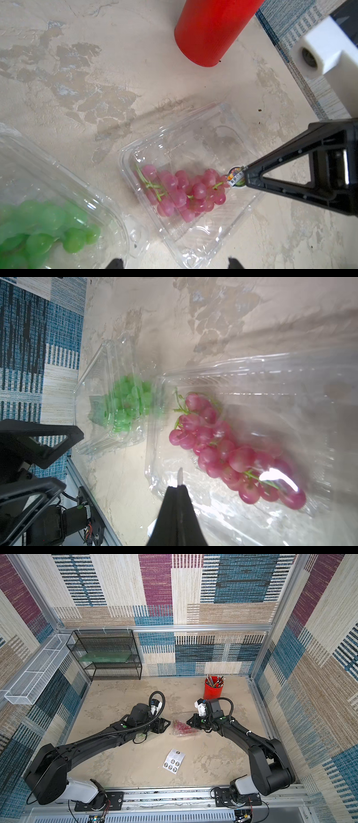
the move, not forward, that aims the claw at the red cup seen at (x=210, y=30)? 56 millimetres right; 128 millimetres up
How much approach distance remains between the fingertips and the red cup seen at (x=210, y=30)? 303 millimetres
